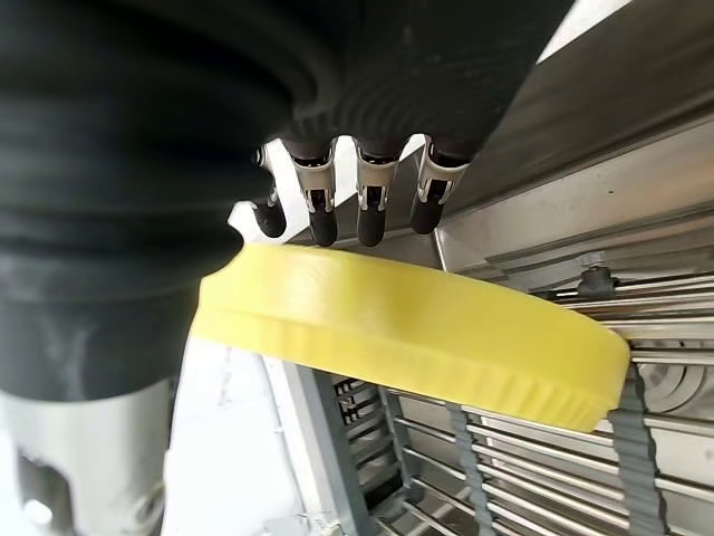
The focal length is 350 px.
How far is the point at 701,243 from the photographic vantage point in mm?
237

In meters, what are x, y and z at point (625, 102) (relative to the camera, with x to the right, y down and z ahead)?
(0.136, -0.089, 0.166)

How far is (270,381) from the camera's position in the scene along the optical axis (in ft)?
1.485

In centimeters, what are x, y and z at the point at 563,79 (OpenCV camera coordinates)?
(9.4, -8.7, 14.6)

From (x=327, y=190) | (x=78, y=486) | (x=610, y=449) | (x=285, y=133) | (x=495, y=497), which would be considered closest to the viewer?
(x=78, y=486)

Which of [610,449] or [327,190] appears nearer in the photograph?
[327,190]

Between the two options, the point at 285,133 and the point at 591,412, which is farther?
the point at 591,412

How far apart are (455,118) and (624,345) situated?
0.123m

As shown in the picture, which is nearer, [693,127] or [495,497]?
[693,127]

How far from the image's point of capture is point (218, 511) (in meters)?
0.422

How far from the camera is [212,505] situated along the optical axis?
1.376 feet

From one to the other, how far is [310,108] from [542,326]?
10.4 cm

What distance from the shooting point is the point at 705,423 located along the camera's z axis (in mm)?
147

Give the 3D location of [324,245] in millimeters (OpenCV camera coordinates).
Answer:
(-9, -23, 190)

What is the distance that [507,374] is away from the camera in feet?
0.382

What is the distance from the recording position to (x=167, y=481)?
0.398 metres

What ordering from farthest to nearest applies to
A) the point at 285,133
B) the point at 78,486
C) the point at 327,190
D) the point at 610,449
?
the point at 610,449, the point at 327,190, the point at 285,133, the point at 78,486

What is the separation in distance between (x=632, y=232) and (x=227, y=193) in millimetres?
321

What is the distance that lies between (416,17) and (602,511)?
0.857 feet

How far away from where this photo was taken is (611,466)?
0.630 feet

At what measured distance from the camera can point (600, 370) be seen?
5.10 inches

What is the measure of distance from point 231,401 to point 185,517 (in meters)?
0.134
